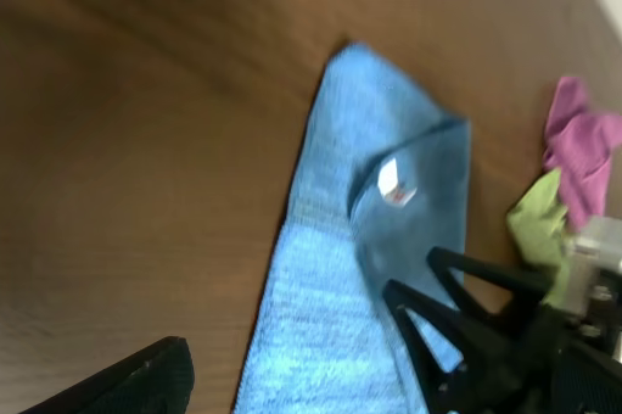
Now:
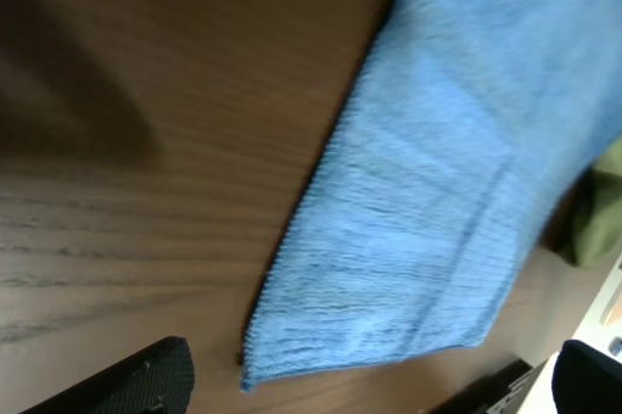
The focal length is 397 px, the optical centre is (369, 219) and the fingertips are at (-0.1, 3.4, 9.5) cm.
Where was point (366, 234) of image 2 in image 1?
[310, 367]
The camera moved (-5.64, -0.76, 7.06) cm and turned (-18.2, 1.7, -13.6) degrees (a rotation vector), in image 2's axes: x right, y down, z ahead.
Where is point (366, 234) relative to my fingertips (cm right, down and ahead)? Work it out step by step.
In image 1: (310, 367)
Lens distortion: small
Corrected for the turn = (310, 367) rotated by (18.2, -1.7, 13.6) degrees = (285, 218)
Shift in x = 285 - 366 = -81 px
Pixels from centre = 285 - 369 = -84 px
Depth = (focal length · move right - pixels from centre · move ahead) / shift = (397 · (-5.64) - (-84) · 7.06) / (-81) = (-2239.08 - (-593.04)) / (-81) = -1646.04 / (-81) = 20.3 cm
Right of the camera = (x - centre x) · depth / focal length = (366 - 369) · 20.3 / 397 = -0.2 cm
Down from the camera = (y - centre y) · depth / focal length = (234 - 219) · 20.3 / 397 = 0.8 cm
Offset = (right, down, depth) - fingertips = (-0.2, 0.8, 20.3) - (-0.1, 3.4, 9.5) = (-0.1, -2.6, 10.8) cm
Would the fingertips close on that exact spot? no
